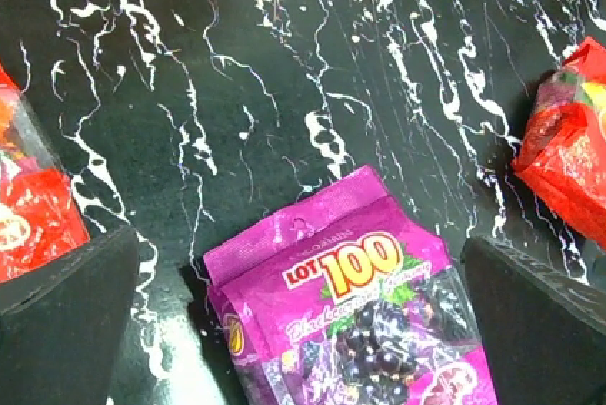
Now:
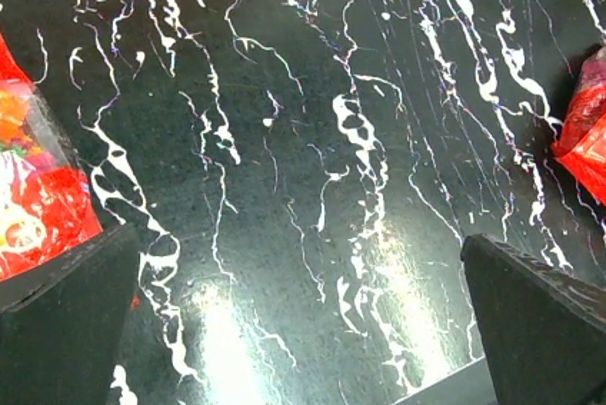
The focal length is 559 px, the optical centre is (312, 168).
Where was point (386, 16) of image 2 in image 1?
[356, 39]
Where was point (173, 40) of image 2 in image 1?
[153, 56]
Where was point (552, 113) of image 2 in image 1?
[511, 133]
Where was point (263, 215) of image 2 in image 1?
[239, 224]
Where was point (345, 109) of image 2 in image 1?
[317, 124]
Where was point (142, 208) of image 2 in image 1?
[121, 215]
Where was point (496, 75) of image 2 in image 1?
[459, 96]
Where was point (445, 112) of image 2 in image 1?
[411, 129]
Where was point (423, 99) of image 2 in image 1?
[391, 117]
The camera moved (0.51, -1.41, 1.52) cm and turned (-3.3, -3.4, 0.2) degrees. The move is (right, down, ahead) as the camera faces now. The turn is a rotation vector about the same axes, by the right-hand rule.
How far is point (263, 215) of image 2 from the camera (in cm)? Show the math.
In image 1: (239, 224)
Lens distortion: small
Corrected for the turn = (239, 224) rotated by (3.3, 3.4, -0.2) degrees = (273, 192)
Shift in y = 192 - 215 = -23 px
Pixels from centre = 192 - 168 = 24 px
Depth = (focal length * move down - pixels from centre * move ahead) / shift = (559 * (-1.41) - 24 * 1.52) / (-23) = (-788.19 - 36.48) / (-23) = -824.67 / (-23) = 35.9 cm
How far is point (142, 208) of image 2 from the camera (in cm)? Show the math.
In image 1: (121, 215)
Lens distortion: small
Corrected for the turn = (121, 215) rotated by (3.3, 3.4, -0.2) degrees = (158, 183)
Shift in y = 183 - 208 = -25 px
Pixels from centre = 183 - 168 = 15 px
Depth = (focal length * move down - pixels from centre * move ahead) / shift = (559 * (-1.41) - 15 * 1.52) / (-25) = (-788.19 - 22.8) / (-25) = -810.99 / (-25) = 32.4 cm
